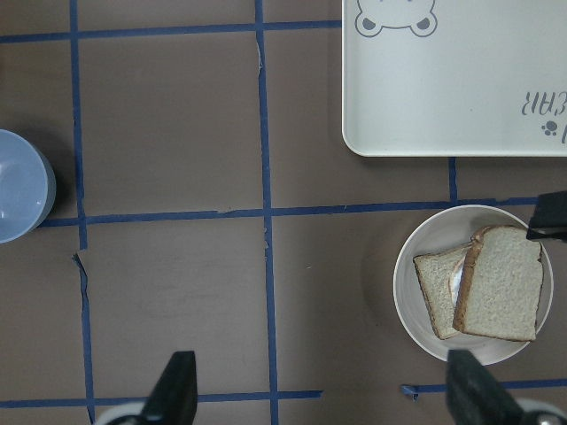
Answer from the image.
**Question:** Which side edge of the frame is the plate located at <452, 226> closest to: left or right?
**Answer:** right

**Question:** If only the left half of the picture were blacked out, would the plate located at <452, 226> be mostly blacked out too?
**Answer:** no

